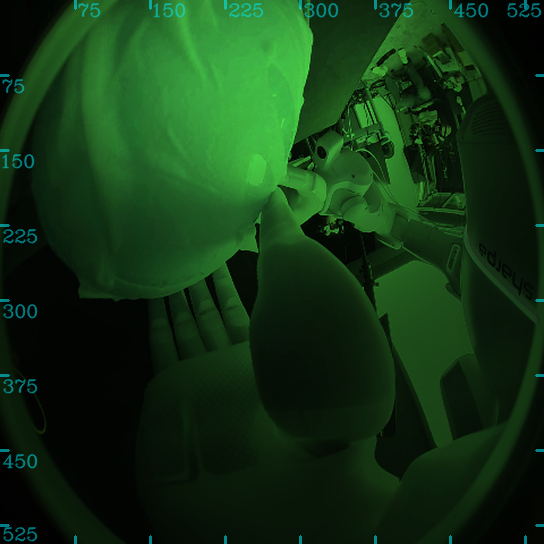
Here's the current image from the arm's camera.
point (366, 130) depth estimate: 0.817 m
